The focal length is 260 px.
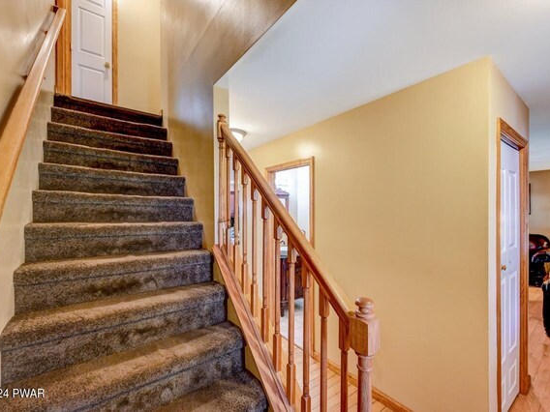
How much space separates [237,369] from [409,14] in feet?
6.25

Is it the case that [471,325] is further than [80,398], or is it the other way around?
[471,325]

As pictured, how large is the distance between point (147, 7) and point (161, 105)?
5.28ft

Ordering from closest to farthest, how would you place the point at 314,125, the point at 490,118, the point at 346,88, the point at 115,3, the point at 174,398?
the point at 174,398
the point at 490,118
the point at 346,88
the point at 314,125
the point at 115,3

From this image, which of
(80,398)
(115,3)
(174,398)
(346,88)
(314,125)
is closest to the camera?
(80,398)

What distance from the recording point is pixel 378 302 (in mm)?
2116

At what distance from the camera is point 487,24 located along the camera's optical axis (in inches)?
49.6

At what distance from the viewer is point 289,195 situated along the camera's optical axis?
205 inches

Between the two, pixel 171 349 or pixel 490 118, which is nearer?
pixel 171 349

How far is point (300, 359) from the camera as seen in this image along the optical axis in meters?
2.54

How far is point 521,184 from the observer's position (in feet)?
6.94

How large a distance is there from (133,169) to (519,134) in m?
2.94

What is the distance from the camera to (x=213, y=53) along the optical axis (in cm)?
176

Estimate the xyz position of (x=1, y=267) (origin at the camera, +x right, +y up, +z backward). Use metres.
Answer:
(-1.03, -0.23, -1.03)

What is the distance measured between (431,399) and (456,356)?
39 centimetres

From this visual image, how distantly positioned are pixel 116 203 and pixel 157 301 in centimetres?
77

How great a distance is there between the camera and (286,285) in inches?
152

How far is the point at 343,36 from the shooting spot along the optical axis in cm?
138

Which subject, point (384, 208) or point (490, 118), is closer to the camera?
point (490, 118)

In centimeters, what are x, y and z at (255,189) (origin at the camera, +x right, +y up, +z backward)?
(-10, 9, -142)

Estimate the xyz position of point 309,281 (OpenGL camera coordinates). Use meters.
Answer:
(0.14, -0.31, -1.07)

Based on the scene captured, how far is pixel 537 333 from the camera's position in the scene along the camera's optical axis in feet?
10.2

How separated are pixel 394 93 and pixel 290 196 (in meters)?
3.34
